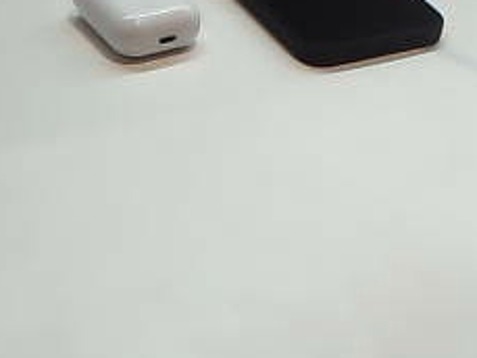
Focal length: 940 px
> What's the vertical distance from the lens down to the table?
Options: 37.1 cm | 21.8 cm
21.8 cm
